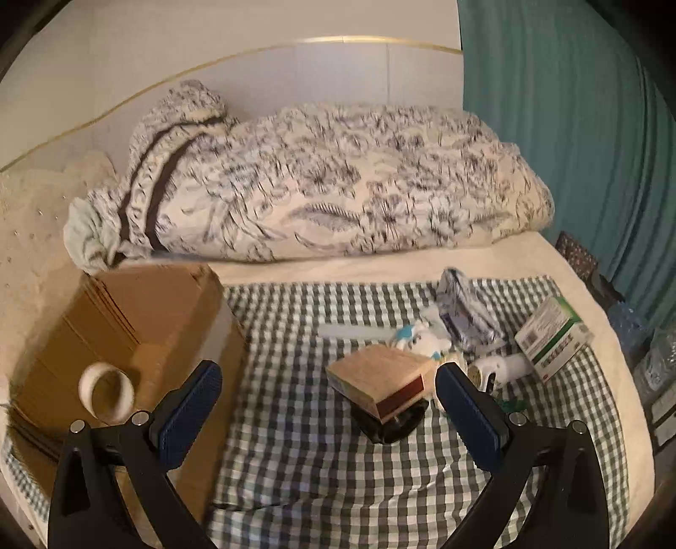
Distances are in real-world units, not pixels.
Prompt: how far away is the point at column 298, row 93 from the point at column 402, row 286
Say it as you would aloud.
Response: ninety-nine centimetres

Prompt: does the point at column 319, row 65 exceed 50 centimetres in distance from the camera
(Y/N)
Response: Y

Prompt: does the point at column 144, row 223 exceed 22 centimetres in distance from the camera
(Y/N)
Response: Y

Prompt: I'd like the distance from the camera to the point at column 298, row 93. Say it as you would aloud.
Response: eighty-eight centimetres

